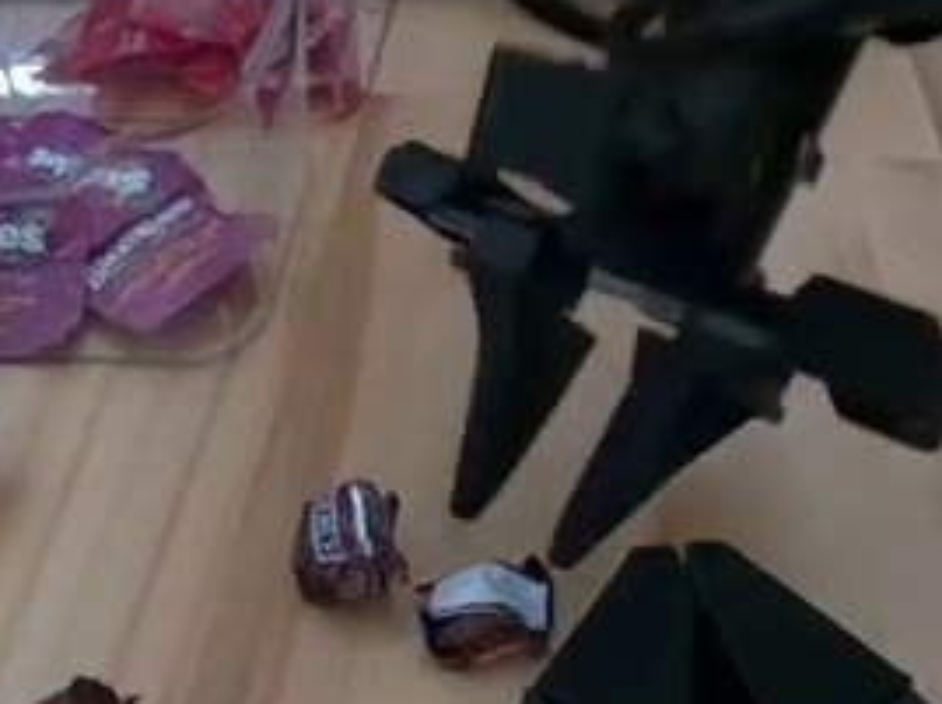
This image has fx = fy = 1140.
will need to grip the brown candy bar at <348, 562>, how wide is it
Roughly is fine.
Around 3 centimeters, I'd say.
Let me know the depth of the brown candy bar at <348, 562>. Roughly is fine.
The camera is 34 centimeters from the brown candy bar at <348, 562>.
